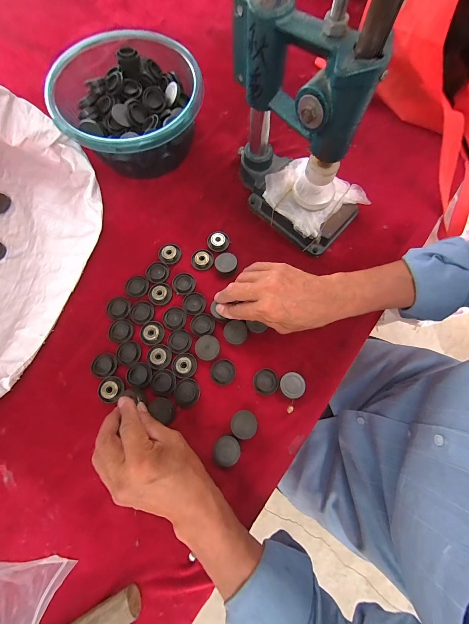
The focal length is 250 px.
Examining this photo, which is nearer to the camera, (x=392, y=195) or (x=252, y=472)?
(x=252, y=472)

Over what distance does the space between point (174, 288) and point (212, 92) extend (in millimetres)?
386

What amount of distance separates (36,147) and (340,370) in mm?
510

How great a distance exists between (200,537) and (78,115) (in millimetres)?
585

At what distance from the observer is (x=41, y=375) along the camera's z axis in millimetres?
348

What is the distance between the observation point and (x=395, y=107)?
443 millimetres

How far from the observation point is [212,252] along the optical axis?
1.275 feet

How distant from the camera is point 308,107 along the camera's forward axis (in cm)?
24.3

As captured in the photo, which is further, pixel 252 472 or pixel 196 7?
pixel 196 7

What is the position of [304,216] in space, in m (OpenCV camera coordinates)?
(0.102, -0.139, 0.364)

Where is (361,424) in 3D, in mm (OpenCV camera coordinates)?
(203, 179, 397)

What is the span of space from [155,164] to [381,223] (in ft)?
1.215

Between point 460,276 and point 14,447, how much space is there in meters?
0.585

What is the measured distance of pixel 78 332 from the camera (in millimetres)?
362

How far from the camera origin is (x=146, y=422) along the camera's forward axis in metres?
0.291

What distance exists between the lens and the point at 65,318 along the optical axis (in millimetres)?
365

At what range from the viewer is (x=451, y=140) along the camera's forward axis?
0.361 metres

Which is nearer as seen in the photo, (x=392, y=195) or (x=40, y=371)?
(x=40, y=371)

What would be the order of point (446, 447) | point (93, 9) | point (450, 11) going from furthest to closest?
point (93, 9)
point (450, 11)
point (446, 447)

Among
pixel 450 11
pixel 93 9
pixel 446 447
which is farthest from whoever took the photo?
pixel 93 9

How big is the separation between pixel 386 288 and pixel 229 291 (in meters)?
0.185

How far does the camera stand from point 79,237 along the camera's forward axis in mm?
387

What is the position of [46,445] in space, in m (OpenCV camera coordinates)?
(-0.235, 0.168, 0.329)
